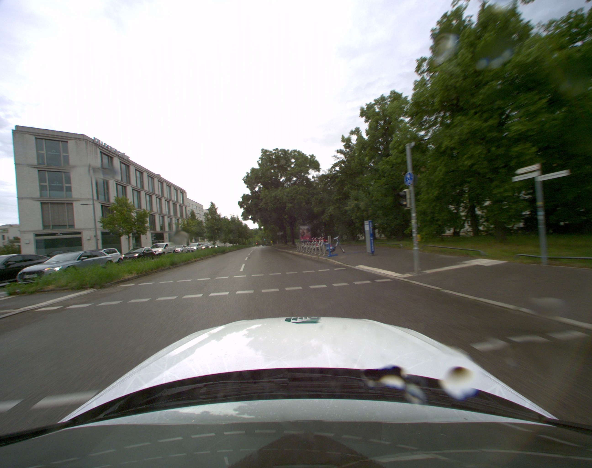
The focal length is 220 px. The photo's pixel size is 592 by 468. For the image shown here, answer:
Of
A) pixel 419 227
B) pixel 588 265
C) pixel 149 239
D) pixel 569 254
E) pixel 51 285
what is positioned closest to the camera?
pixel 588 265

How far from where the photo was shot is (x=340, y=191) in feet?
69.7

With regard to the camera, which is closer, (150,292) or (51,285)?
(150,292)

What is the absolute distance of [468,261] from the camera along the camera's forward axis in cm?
800

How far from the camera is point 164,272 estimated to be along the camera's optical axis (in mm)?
11480

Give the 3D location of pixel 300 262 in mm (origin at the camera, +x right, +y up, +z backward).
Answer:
(26, -1620, -12230)

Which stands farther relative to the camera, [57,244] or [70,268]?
[57,244]

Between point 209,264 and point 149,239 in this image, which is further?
point 149,239

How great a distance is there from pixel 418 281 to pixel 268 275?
5128 millimetres

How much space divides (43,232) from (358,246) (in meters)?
37.4

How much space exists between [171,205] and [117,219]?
30283 millimetres

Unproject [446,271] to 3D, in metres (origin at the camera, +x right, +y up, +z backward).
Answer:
(4.58, -1.21, -6.94)

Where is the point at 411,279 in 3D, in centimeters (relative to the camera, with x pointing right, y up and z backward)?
(330, -135, -655)

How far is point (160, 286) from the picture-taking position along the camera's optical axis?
25.0 feet

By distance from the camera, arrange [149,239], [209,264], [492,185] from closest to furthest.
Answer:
[492,185] < [209,264] < [149,239]

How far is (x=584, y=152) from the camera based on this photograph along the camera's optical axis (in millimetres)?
9399

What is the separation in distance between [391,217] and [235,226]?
37.3 meters

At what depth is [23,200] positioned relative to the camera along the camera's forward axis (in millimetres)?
26392

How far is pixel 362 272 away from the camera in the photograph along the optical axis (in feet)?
26.8

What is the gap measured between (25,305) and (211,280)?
459 cm

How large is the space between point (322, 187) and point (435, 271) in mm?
15690

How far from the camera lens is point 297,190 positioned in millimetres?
24575

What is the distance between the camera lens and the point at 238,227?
48.8 metres
